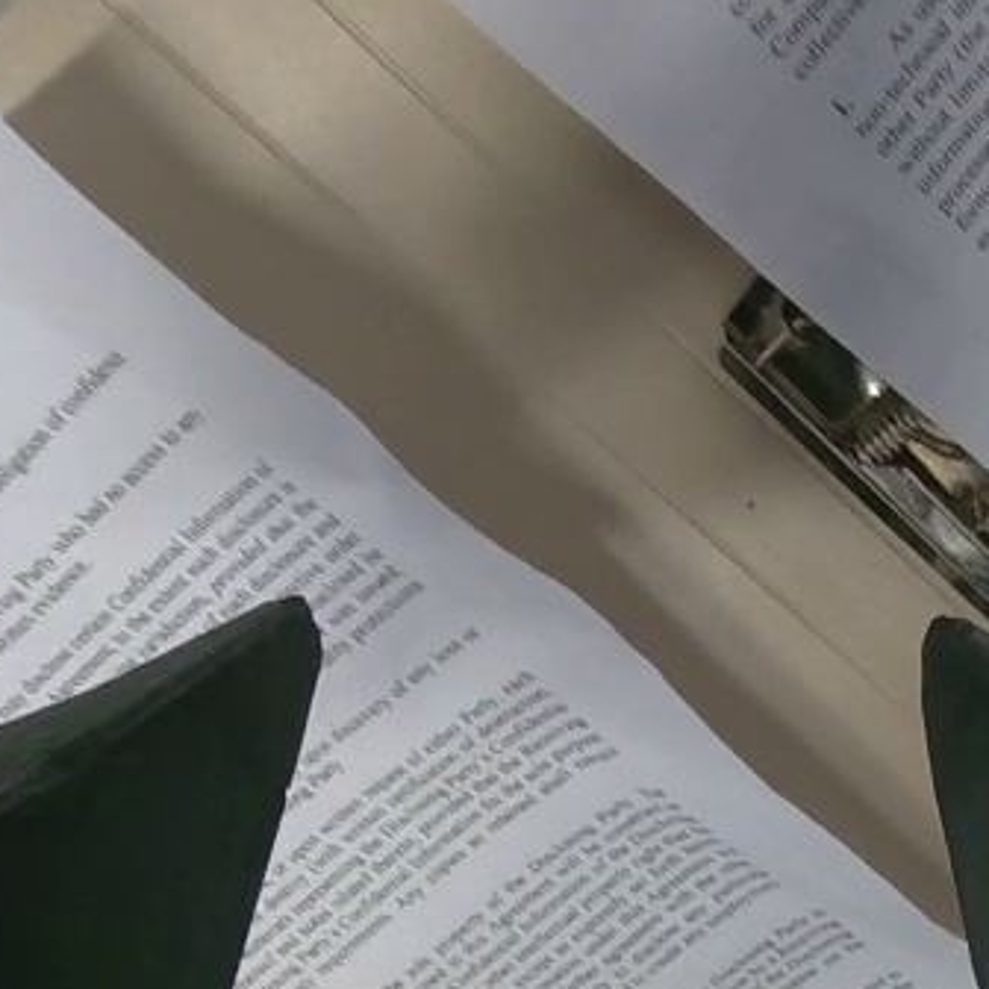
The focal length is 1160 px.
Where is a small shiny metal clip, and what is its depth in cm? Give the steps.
Position in the image: (913, 478)
Edge pixels: (898, 538), (973, 458)
Apparent span = sqrt((973 - 898)^2 + (538 - 458)^2) = 110 px
Physical span ≈ 1.9 cm
Distance from the camera = focal length * physical span / apparent span = 1160 * 1.9 / 110 = 20.0 cm
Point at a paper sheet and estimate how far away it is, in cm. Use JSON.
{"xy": [560, 961], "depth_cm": 23.1}
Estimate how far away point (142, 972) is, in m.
0.102
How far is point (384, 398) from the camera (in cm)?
18.4
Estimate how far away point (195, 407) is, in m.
0.182
